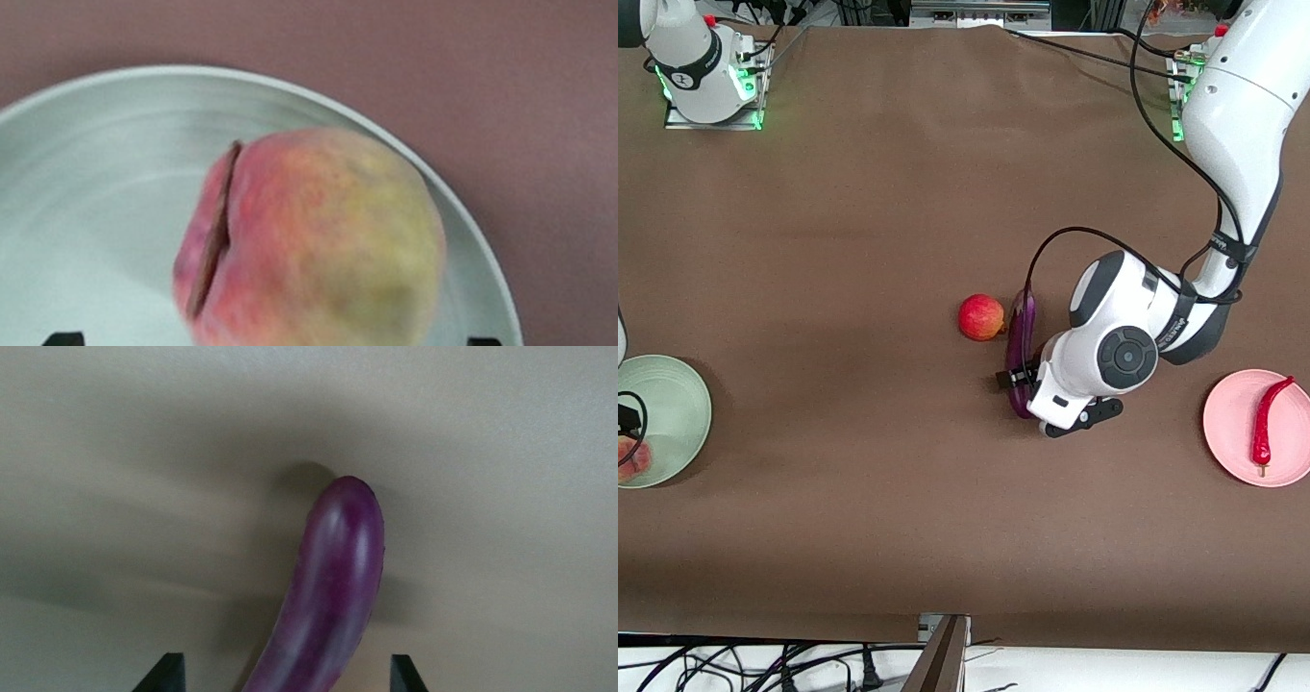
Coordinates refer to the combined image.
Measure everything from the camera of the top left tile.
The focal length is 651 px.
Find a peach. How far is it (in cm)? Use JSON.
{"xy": [310, 256], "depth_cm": 15.8}
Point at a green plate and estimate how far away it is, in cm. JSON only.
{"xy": [36, 214], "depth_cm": 22.5}
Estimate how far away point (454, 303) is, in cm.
22.3
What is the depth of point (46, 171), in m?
0.221
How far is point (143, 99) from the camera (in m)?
0.215
